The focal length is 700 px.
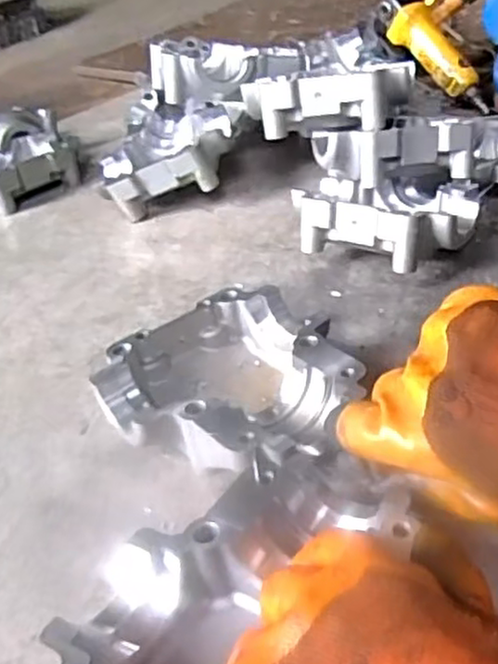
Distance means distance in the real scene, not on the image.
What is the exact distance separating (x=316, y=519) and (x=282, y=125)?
0.352 meters

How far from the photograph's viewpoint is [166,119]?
2.514ft

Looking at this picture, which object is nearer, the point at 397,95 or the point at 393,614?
the point at 393,614

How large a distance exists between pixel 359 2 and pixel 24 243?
3.382ft

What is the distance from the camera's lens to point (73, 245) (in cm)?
66.3

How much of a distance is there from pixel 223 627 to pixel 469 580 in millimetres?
112

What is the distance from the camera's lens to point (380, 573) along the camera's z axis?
22.0 cm

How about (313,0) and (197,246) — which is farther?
(313,0)

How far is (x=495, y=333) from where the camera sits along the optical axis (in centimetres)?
28.9

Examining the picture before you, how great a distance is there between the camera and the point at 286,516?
12.47 inches

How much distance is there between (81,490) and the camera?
0.400 m

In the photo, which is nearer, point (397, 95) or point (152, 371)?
point (152, 371)

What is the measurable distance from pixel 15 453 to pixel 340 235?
0.273 metres

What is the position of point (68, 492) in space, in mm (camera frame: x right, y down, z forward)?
(-100, 91, 400)

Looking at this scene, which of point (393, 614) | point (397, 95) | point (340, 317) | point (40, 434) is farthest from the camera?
point (397, 95)

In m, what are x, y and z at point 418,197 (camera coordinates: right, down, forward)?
(0.149, -0.118, 0.609)

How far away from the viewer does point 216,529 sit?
0.308 metres

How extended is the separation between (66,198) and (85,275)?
176 millimetres

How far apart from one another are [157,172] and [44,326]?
0.623ft

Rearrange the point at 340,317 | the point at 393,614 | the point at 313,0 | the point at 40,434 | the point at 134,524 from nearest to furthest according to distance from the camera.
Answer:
1. the point at 393,614
2. the point at 134,524
3. the point at 40,434
4. the point at 340,317
5. the point at 313,0

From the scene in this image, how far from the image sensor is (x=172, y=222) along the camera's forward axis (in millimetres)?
676

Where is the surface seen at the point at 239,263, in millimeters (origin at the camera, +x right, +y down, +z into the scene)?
(-7, -56, 592)

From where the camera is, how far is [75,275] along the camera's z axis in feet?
2.015
